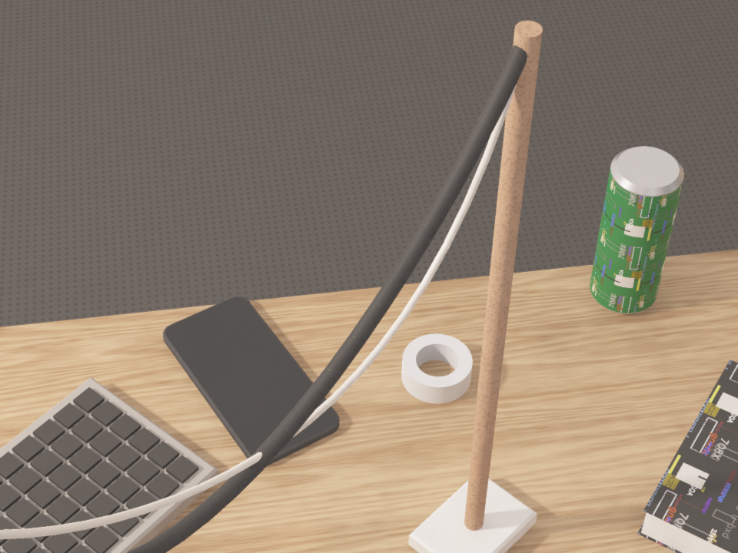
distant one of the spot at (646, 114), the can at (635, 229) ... The spot at (646, 114)
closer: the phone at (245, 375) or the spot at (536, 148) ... The phone at (245, 375)
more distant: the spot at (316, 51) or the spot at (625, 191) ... The spot at (316, 51)
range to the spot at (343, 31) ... 2.5 metres
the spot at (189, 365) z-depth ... 1.1 metres
